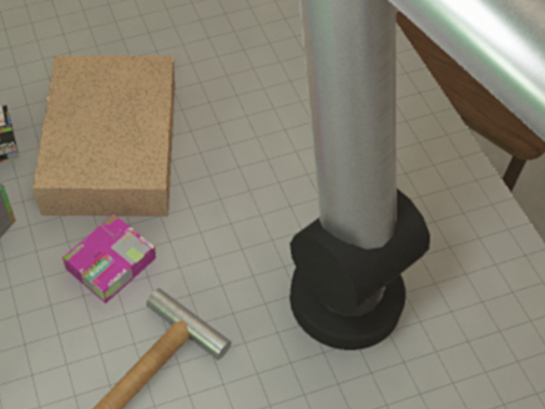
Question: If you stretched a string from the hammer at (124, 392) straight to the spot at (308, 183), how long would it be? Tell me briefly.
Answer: distance from the hammer at (124, 392) to the spot at (308, 183) is roughly 38.1 cm

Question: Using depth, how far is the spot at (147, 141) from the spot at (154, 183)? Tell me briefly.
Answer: The Euclidean distance from the spot at (147, 141) to the spot at (154, 183) measures 6.9 cm.

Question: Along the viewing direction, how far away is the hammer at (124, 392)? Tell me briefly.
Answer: In this image, the depth of the hammer at (124, 392) is roughly 92.8 cm.

